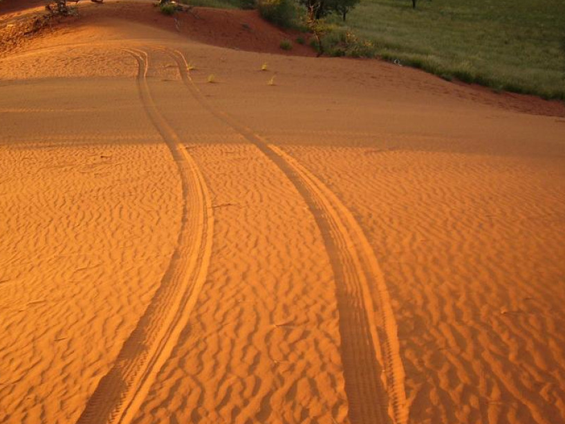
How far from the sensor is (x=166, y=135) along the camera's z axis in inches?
486

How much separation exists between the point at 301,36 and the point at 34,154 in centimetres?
2288

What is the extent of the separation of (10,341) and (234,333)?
2.09 m

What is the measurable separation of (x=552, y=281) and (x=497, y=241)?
3.54ft

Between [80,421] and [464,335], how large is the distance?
3352 mm

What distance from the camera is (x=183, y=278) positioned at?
6300 mm

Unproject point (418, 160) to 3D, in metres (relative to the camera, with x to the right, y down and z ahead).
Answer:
(2.56, -0.98, 10.75)

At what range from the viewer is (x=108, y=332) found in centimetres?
529

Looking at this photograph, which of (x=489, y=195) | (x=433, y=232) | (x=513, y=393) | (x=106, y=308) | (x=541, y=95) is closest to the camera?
(x=513, y=393)

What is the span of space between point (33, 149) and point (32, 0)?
24.7m

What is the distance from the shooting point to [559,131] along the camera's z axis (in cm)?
1491

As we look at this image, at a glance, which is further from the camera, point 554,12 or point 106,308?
point 554,12

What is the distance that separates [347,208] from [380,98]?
33.6 ft

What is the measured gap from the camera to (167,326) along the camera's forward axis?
5394 millimetres

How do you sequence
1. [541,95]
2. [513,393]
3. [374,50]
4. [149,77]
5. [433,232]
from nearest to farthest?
1. [513,393]
2. [433,232]
3. [149,77]
4. [541,95]
5. [374,50]

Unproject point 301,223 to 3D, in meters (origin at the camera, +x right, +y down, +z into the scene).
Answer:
(0.25, 0.15, 7.76)

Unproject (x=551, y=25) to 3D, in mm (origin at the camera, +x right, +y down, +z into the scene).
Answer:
(19801, -13765, 41955)

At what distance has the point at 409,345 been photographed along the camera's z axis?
5072 millimetres

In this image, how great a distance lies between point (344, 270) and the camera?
6453mm

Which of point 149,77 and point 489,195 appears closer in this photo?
point 489,195

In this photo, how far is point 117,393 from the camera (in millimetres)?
4477

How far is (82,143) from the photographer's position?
11790mm

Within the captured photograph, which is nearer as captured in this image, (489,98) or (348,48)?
(489,98)
